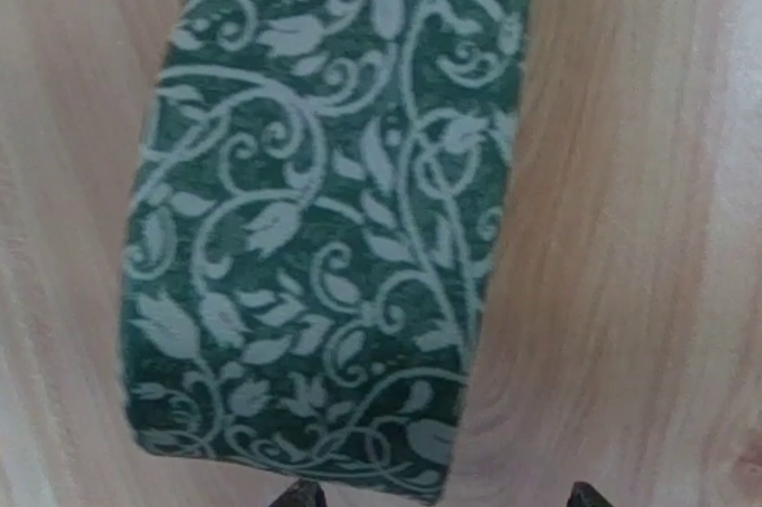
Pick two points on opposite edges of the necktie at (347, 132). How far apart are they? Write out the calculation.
Real size ≈ 3.5 cm
Opposite edges: (156, 98), (510, 162)
Size in pixels = √((510 − 156)² + (162 − 98)²) = 360 px
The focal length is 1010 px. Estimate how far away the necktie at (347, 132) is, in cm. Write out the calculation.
Distance from the camera = focal length × real size / size in pixels = 1010 × 3.5 / 360 = 9.8 cm
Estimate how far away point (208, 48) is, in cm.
9.8
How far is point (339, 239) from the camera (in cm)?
9.8
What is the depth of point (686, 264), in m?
0.142
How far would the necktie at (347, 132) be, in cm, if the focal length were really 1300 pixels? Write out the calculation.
Distance from the camera = focal length × real size / size in pixels = 1300 × 3.5 / 360 = 12.6 cm
